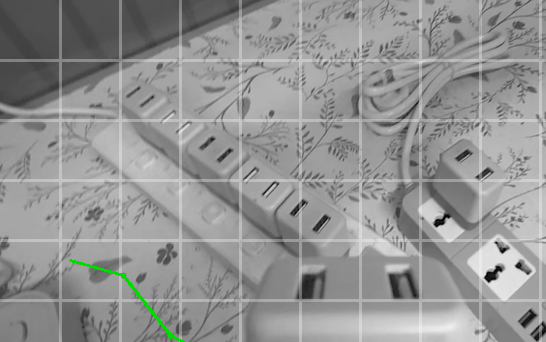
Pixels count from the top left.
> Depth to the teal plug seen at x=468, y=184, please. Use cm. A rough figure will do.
22
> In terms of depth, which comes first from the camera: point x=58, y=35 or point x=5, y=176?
point x=5, y=176
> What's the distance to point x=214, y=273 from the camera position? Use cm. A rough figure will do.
31
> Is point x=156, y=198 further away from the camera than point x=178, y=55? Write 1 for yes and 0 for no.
0
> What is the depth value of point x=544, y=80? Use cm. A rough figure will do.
34
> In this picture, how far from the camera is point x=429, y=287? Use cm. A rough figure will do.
7
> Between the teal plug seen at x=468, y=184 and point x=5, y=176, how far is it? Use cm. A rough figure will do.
41
